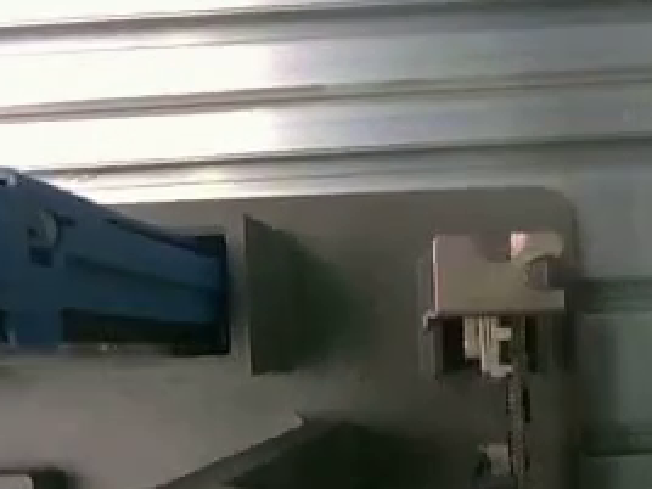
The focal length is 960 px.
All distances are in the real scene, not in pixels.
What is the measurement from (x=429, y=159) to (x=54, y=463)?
13.1cm

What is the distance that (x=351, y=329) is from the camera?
263 millimetres

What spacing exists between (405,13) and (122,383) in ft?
0.42

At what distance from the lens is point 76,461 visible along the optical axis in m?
0.27

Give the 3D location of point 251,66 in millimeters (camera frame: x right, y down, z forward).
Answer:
(-19, -48, 281)

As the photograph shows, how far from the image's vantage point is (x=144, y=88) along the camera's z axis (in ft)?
0.94

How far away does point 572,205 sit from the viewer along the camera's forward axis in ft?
0.85

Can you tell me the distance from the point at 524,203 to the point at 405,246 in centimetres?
3.4

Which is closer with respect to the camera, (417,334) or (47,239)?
(47,239)

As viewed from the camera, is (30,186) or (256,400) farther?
(256,400)

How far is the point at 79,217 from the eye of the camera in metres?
0.16

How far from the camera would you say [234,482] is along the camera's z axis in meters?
0.14

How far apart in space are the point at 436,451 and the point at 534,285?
0.13m

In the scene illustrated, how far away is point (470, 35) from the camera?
27.0 centimetres

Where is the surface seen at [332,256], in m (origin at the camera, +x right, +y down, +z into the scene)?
(0.002, 0.004, 0.266)

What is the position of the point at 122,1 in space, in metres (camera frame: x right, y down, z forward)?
(-0.054, -0.066, 0.289)

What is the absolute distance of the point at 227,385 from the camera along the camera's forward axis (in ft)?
0.87

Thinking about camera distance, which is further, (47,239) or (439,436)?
(439,436)

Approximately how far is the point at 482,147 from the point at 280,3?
0.07 meters

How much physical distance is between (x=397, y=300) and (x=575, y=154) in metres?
0.06

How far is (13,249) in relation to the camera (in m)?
0.14
